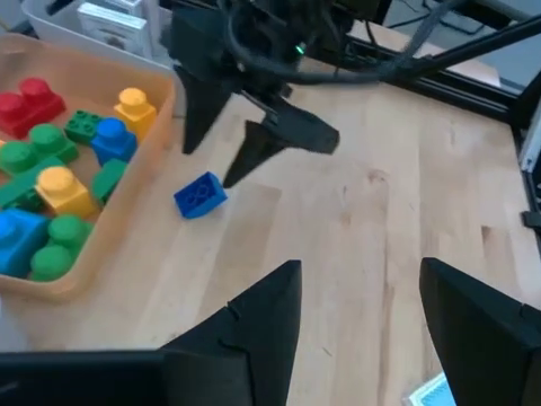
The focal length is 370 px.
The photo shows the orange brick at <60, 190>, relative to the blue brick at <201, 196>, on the left.
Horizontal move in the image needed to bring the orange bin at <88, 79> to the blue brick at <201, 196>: right.
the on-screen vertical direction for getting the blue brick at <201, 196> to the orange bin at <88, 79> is up
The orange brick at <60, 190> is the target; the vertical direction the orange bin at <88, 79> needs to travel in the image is down.
